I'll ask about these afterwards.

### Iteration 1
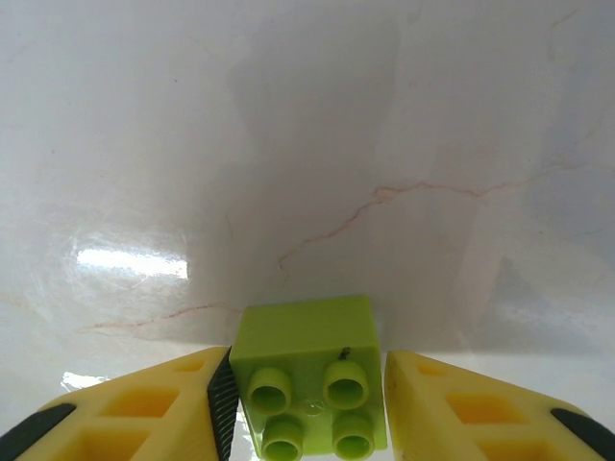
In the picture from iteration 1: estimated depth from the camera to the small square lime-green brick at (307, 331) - 8.4 cm

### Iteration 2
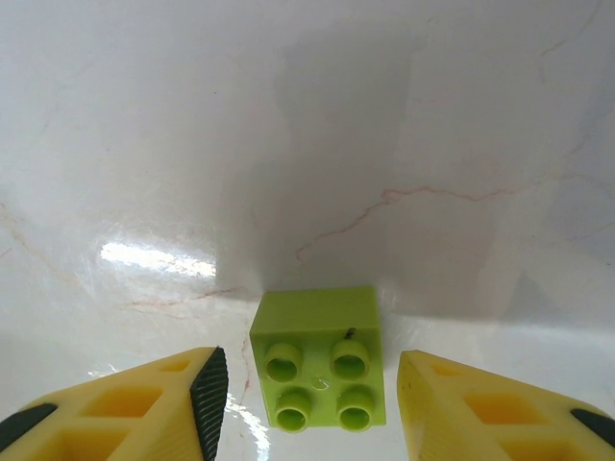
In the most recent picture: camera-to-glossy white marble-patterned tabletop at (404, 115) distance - 8.8 cm
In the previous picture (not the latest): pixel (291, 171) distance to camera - 8.3 cm
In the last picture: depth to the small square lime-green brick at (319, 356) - 9.1 cm
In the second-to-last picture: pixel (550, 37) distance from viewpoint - 7.1 cm
